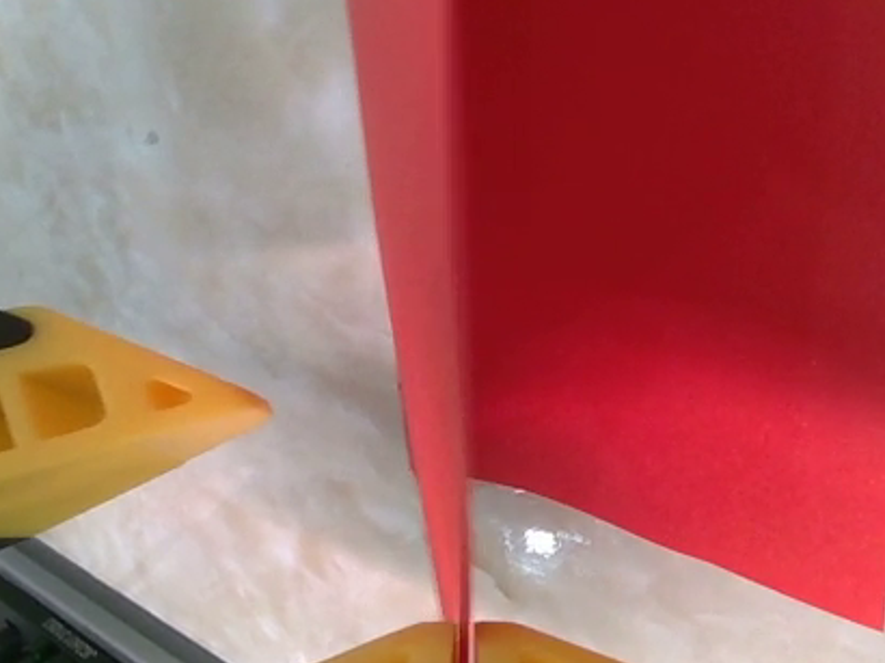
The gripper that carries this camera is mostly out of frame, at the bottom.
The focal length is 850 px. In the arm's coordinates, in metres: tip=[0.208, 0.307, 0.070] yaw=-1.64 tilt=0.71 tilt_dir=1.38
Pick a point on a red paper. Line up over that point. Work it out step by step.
Red paper: at (657, 33)
Going straight down, the gripper lands at: (704, 458)
Offset right in the image: about -0.012 m
Offset up in the image: about 0.063 m
Image right, in the arm's axes = (cos(yaw), sin(yaw)) = (cos(-1.64), sin(-1.64)) = (-0.069, -0.998)
Image up, in the arm's axes = (-sin(yaw), cos(yaw)) = (0.998, -0.069)
Move = offset right * image right + offset up * image up = -0.012 * (-0.069, -0.998) + 0.063 * (0.998, -0.069) = (0.064, 0.008) m
New position = tip + move = (0.208, 0.307) + (0.064, 0.008) = (0.272, 0.315) m
Distance to move = sqrt(0.064^2 + 0.008^2) = 0.064 m
Lined up before moving (within 0.02 m)? 0.064 >= 0.02, so no
